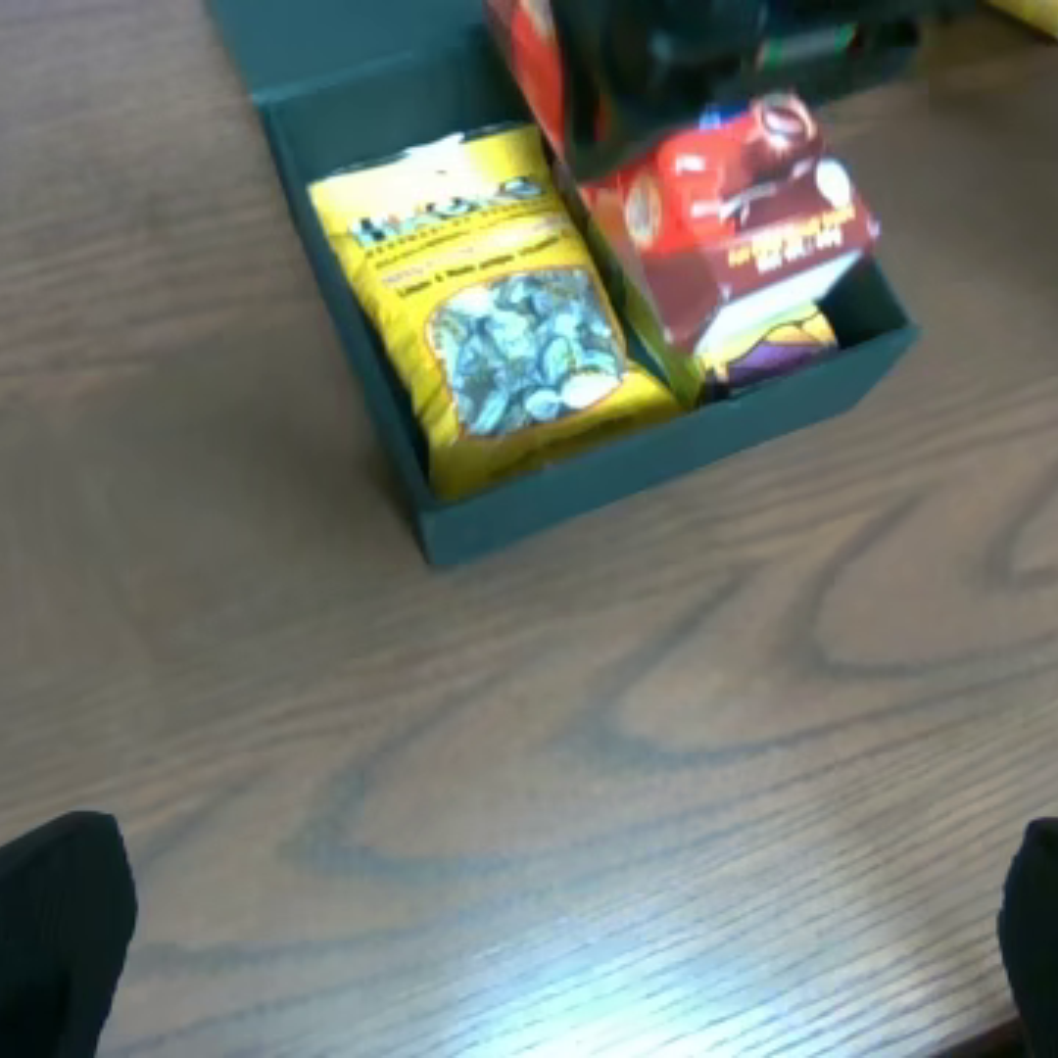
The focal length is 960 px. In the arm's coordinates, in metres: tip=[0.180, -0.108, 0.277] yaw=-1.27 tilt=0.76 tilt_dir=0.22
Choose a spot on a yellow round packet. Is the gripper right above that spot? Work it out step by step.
Yellow round packet: at (456, 245)
Going straight down, the gripper lands at: (494, 839)
Error right in the picture: about -0.024 m
Error up in the picture: about 0.240 m
Picture right, in the arm's axes = (cos(yaw), sin(yaw)) = (cos(-1.27), sin(-1.27)) = (0.296, -0.955)
Picture up, in the arm's axes = (-sin(yaw), cos(yaw)) = (0.955, 0.296)
Move = error right * picture right + error up * picture up = -0.024 * (0.296, -0.955) + 0.240 * (0.955, 0.296) = (0.222, 0.094) m
New position = tip + move = (0.180, -0.108) + (0.222, 0.094) = (0.402, -0.014) m
Distance to move = sqrt(0.222^2 + 0.094^2) = 0.241 m
Lined up (within 0.02 m)? 0.241 >= 0.02, so no
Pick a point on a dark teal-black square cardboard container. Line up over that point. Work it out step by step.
Dark teal-black square cardboard container: at (371, 74)
Going straight down, the gripper lands at: (494, 839)
Error right in the picture: about -0.060 m
Error up in the picture: about 0.287 m
Picture right, in the arm's axes = (cos(yaw), sin(yaw)) = (cos(-1.27), sin(-1.27)) = (0.296, -0.955)
Picture up, in the arm's axes = (-sin(yaw), cos(yaw)) = (0.955, 0.296)
Move = error right * picture right + error up * picture up = -0.060 * (0.296, -0.955) + 0.287 * (0.955, 0.296) = (0.256, 0.142) m
New position = tip + move = (0.180, -0.108) + (0.256, 0.142) = (0.436, 0.034) m
Distance to move = sqrt(0.256^2 + 0.142^2) = 0.293 m
Lined up already (within 0.02 m)? 0.293 >= 0.02, so no
